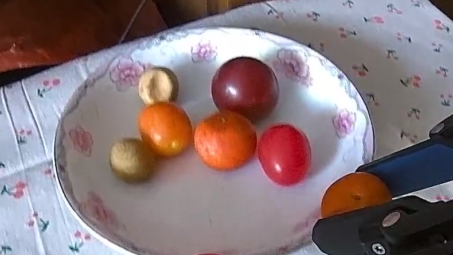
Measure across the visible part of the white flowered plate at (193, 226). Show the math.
Actual span ≈ 17.8 cm
Opposite edges: (55, 142), (372, 149)
Span in pixels = √((372 - 55)² + (149 - 142)²) = 317 px
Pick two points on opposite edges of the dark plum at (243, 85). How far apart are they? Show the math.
Actual span ≈ 4.2 cm
Opposite edges: (213, 76), (278, 97)
Span in pixels = √((278 - 213)² + (97 - 76)²) = 68 px
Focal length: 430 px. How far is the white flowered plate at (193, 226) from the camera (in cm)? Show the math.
Distance from the camera = focal length × actual span / span in pixels = 430 × 17.8 / 317 = 24.1 cm
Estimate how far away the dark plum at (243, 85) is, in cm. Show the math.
Distance from the camera = focal length × actual span / span in pixels = 430 × 4.2 / 68 = 26.6 cm
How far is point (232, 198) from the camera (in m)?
0.24
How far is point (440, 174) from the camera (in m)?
0.15
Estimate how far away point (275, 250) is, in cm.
18.8
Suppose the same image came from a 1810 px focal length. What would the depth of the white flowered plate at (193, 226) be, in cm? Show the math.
Distance from the camera = focal length × actual span / span in pixels = 1810 × 17.8 / 317 = 101.6 cm
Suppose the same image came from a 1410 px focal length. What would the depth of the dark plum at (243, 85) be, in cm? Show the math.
Distance from the camera = focal length × actual span / span in pixels = 1410 × 4.2 / 68 = 87.1 cm
